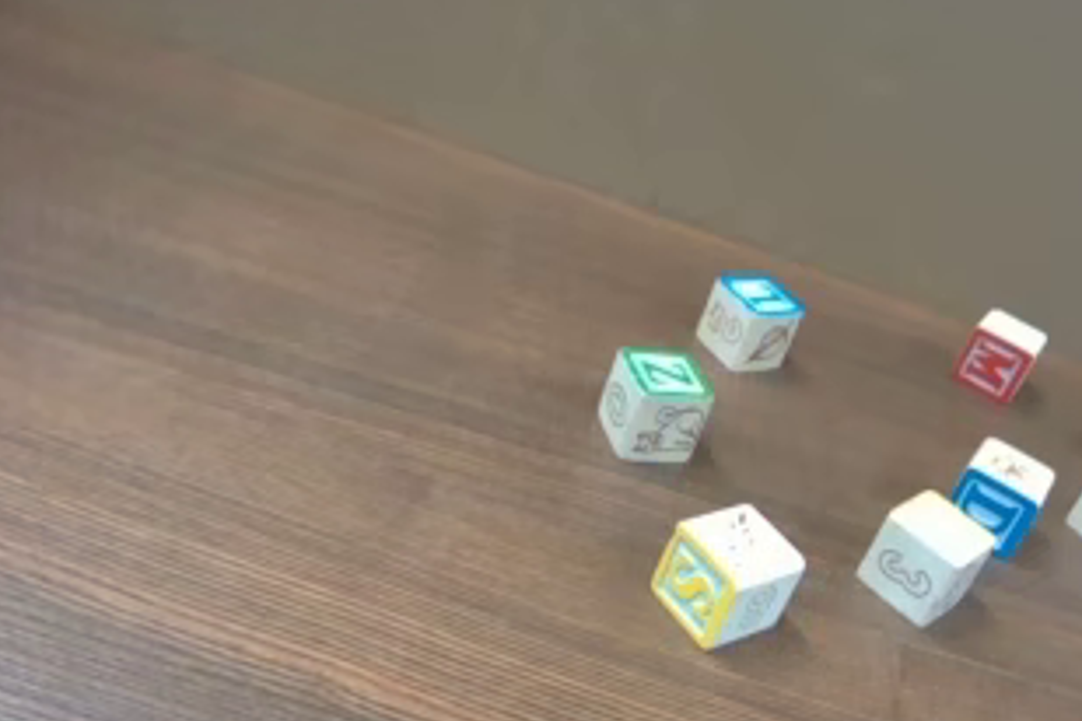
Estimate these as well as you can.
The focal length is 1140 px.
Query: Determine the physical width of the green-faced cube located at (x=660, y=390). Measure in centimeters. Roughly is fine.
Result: 4 centimeters
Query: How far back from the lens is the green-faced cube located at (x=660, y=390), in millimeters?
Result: 403 millimeters
